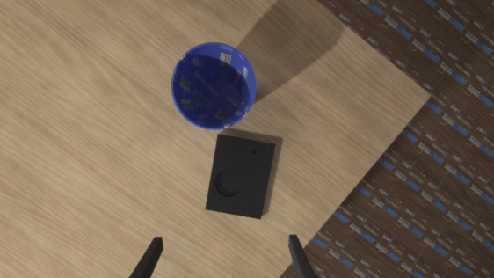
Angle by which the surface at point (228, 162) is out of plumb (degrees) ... 90
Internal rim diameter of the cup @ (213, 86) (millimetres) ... 94
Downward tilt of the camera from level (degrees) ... 88
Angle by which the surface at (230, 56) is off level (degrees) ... 84
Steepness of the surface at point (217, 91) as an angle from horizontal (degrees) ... 0
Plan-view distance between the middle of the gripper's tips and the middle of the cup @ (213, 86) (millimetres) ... 121
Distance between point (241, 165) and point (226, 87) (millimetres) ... 126
